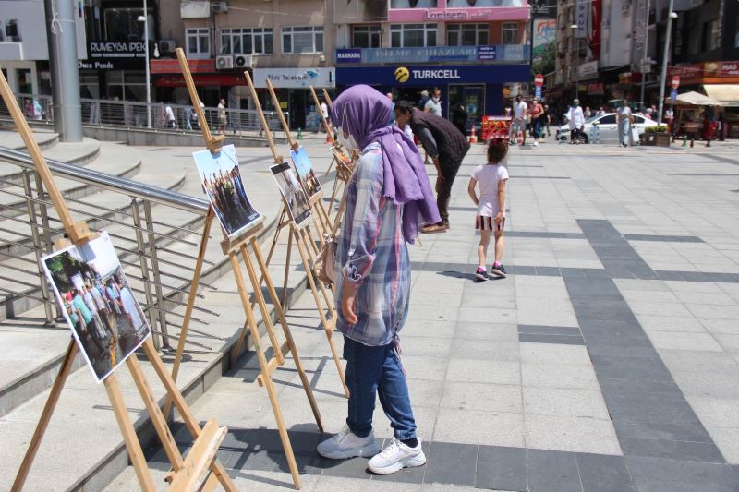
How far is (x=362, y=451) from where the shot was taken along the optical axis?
3779 millimetres

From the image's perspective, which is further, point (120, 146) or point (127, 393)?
point (120, 146)

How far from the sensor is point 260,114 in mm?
4926

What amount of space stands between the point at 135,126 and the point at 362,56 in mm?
18526

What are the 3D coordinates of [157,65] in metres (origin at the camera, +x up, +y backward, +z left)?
(11.10, -42.38, 13.00)

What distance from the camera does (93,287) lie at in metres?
2.38

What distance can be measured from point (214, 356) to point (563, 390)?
7.83 feet

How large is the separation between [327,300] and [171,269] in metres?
1.89

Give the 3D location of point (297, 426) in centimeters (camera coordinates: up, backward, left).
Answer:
(-109, -418, 43)

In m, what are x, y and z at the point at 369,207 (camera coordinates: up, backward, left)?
(0.19, -3.31, 0.00)

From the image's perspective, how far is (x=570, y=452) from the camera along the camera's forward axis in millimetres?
3830

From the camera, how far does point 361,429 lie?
377cm

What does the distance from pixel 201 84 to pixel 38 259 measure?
4028 cm

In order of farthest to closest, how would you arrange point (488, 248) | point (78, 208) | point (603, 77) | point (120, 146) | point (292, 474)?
point (603, 77), point (120, 146), point (488, 248), point (78, 208), point (292, 474)

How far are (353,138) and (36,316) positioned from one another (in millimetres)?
2854

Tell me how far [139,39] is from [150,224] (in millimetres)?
43007

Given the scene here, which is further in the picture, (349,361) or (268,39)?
(268,39)

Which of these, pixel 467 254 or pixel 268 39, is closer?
pixel 467 254

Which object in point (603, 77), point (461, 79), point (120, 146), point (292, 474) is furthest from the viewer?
point (603, 77)

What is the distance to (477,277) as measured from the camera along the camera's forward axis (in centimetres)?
748

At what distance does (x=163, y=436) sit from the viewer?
2504 millimetres

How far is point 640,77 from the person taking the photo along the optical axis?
4616cm

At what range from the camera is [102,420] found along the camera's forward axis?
12.1ft
